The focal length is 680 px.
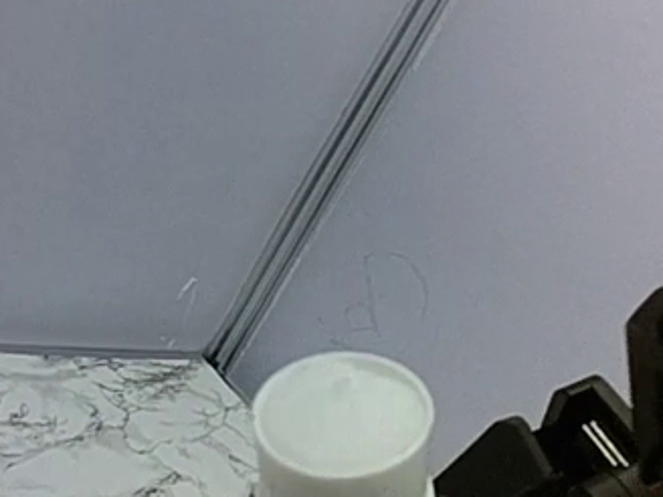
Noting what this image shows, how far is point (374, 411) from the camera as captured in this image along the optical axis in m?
0.07

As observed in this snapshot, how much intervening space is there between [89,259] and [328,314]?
29.9 cm

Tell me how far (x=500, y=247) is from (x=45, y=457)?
1.626 ft

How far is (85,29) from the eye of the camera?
1.764ft

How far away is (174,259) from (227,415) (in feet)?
0.61

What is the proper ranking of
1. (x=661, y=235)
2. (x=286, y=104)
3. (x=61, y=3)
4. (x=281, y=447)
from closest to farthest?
(x=281, y=447)
(x=61, y=3)
(x=661, y=235)
(x=286, y=104)

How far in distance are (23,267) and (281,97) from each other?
33.2 centimetres

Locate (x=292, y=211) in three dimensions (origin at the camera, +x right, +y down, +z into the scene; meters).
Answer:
(-0.049, -0.047, 0.850)

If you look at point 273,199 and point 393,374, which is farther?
point 273,199

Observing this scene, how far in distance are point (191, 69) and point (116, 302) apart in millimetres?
271

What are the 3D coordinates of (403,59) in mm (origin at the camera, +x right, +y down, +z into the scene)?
(88, -229, 806)

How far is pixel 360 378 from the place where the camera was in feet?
0.22

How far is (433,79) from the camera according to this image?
789mm

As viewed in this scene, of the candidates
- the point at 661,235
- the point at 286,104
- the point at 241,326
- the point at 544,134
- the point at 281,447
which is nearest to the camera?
the point at 281,447

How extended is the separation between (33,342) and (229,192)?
0.898ft

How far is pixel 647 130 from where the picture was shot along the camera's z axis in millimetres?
637

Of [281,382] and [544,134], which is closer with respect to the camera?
[281,382]

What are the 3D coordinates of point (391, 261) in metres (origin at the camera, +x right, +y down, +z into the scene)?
(0.069, 0.015, 0.795)

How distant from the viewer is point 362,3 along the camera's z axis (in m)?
0.74

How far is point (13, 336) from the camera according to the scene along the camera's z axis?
25.35 inches

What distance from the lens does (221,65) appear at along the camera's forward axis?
65.9 cm

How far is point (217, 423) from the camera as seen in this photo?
72.4 centimetres

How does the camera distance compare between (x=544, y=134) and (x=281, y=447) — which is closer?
(x=281, y=447)
